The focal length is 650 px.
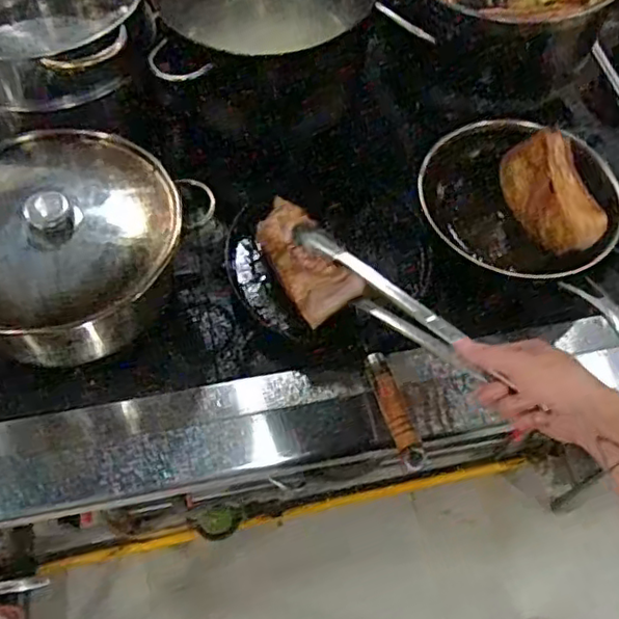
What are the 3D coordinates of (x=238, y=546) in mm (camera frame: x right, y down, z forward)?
(-163, 543, 1489)

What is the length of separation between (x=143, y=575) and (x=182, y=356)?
2.813 feet

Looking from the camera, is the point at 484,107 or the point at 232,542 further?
the point at 232,542

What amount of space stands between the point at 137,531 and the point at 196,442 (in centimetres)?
81.2

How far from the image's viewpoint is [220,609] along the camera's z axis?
144.6 cm

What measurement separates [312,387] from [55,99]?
0.499 meters

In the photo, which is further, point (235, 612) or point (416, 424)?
point (235, 612)

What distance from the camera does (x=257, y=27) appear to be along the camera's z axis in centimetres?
90.3

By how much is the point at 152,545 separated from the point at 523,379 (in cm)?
110.6

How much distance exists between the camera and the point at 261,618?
1.459 meters

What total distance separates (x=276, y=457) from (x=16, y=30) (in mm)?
655

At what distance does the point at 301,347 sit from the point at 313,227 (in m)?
0.140

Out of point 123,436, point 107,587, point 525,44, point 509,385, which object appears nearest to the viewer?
point 509,385

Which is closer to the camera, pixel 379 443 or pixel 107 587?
pixel 379 443

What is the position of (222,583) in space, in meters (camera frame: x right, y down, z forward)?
(-0.195, 0.614, 1.461)

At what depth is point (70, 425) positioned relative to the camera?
722 mm

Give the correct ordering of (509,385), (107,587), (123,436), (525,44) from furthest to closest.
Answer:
(107,587)
(525,44)
(123,436)
(509,385)

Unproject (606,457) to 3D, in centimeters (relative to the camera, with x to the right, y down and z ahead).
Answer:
(23.9, 11.9, 52.4)

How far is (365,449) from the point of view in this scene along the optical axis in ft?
2.504

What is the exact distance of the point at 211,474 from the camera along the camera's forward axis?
2.358 feet

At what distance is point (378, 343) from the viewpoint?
29.67 inches

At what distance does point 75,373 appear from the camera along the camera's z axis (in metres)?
0.732

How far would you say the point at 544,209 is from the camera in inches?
30.47
